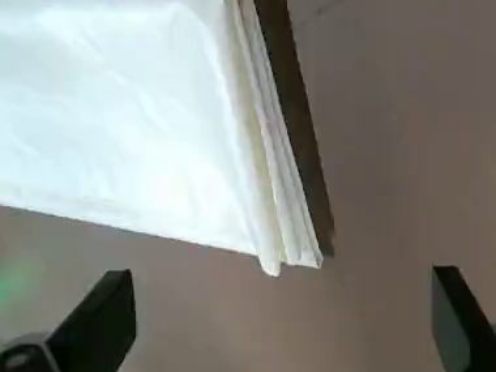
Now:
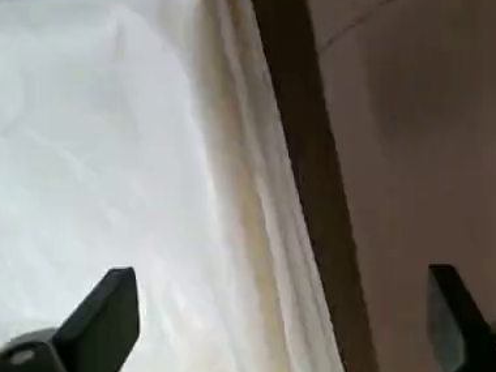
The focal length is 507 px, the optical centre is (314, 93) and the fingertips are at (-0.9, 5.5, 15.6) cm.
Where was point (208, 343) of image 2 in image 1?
[228, 213]
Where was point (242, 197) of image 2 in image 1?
[247, 116]
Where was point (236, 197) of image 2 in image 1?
[243, 115]
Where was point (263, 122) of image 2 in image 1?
[260, 71]
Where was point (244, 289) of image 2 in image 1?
[249, 172]
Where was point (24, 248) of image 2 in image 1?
[106, 151]
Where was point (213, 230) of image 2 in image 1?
[230, 138]
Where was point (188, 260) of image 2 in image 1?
[215, 157]
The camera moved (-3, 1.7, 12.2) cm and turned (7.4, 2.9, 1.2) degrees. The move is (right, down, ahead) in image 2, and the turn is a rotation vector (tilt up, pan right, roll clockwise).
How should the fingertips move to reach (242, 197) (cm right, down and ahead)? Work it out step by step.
Match in image 1: (247, 116)
Lens distortion: small
With the camera's turn undone = (247, 116) rotated by (-7.4, -2.9, -1.2) degrees = (221, 185)
Shift in x = 221 - 242 = -21 px
Pixels from centre = 221 - 314 = -93 px
Depth = (focal length * move right - pixels from centre * move ahead) / shift = (507 * (-3) - (-93) * 12.2) / (-21) = (-1521 - (-1134.6)) / (-21) = -386.4 / (-21) = 18.4 cm
Right of the camera = (x - centre x) * depth / focal length = (242 - 314) * 18.4 / 507 = -2.6 cm
Down from the camera = (y - centre y) * depth / focal length = (197 - 93) * 18.4 / 507 = 3.8 cm
From the fingertips = (right, down, depth) - fingertips = (-2.6, 3.8, 18.4) - (-0.9, 5.5, 15.6) = (-1.7, -1.7, 2.8) cm
Between the fingers? no
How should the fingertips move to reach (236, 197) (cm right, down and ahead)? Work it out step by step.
Match in image 1: (243, 115)
Lens distortion: small
With the camera's turn undone = (243, 115) rotated by (-7.4, -2.9, -1.2) degrees = (217, 184)
Shift in x = 217 - 236 = -19 px
Pixels from centre = 217 - 314 = -97 px
Depth = (focal length * move right - pixels from centre * move ahead) / shift = (507 * (-3) - (-97) * 12.2) / (-19) = (-1521 - (-1183.4)) / (-19) = -337.6 / (-19) = 17.8 cm
Right of the camera = (x - centre x) * depth / focal length = (236 - 314) * 17.8 / 507 = -2.7 cm
Down from the camera = (y - centre y) * depth / focal length = (197 - 93) * 17.8 / 507 = 3.7 cm
From the fingertips = (right, down, depth) - fingertips = (-2.7, 3.7, 17.8) - (-0.9, 5.5, 15.6) = (-1.8, -1.8, 2.2) cm
Between the fingers? no
